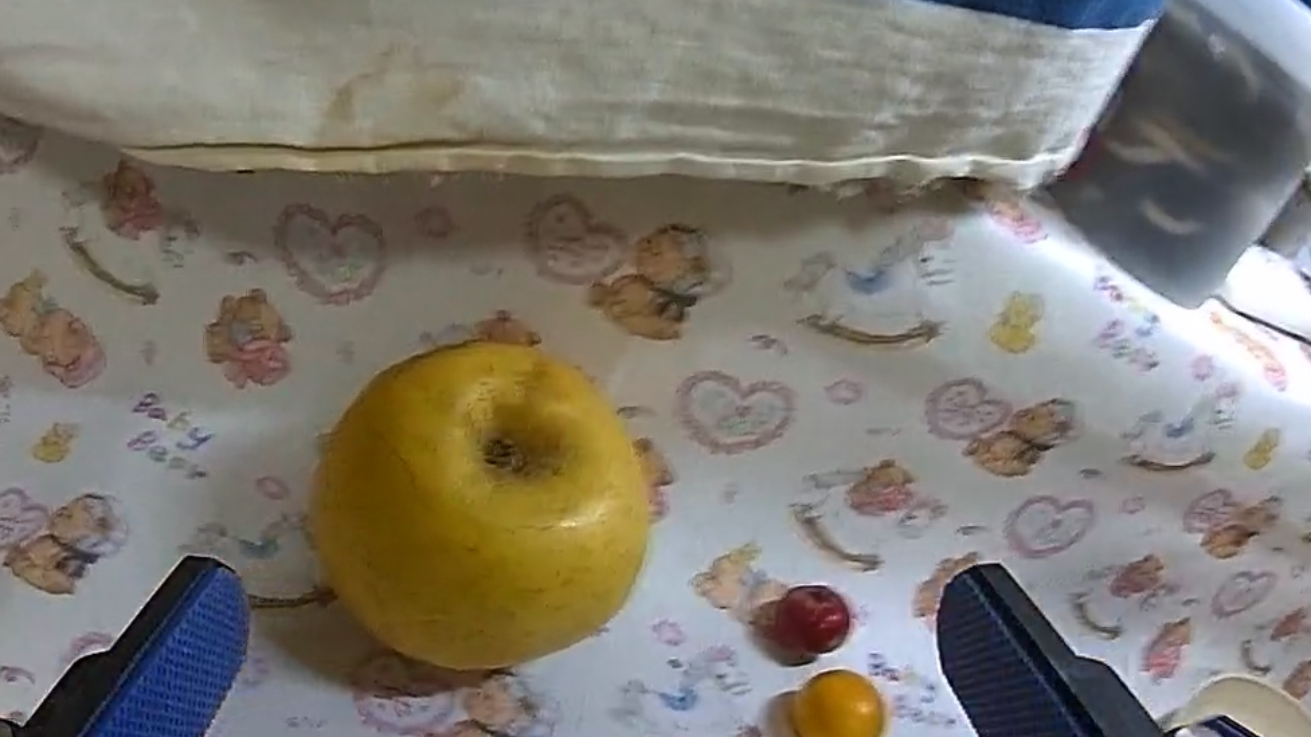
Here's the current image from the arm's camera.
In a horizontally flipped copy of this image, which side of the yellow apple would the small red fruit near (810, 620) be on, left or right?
Left
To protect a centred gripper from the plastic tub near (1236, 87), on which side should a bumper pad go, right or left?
Right
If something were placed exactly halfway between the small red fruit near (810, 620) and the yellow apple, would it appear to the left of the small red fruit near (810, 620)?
Yes
